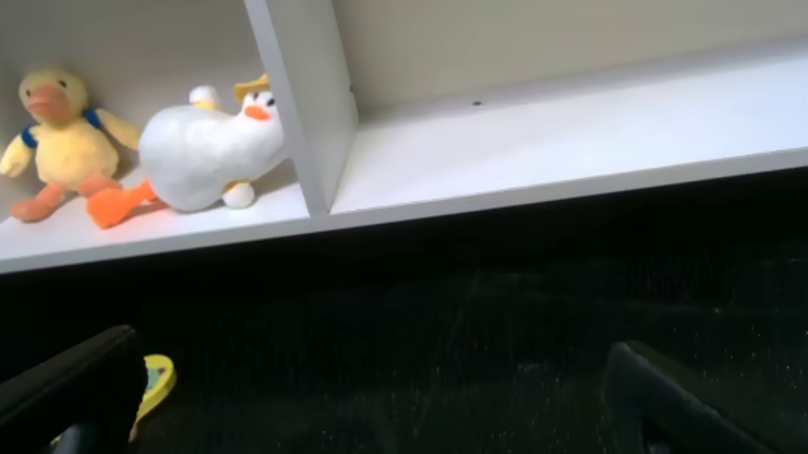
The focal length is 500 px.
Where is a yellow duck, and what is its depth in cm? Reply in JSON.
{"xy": [50, 130], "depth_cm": 42.4}
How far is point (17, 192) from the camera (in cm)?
44.1
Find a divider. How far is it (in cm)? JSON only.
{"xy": [283, 49], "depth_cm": 27.8}
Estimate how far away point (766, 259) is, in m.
0.324
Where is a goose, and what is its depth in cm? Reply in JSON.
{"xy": [209, 153], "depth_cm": 33.5}
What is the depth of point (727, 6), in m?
0.428
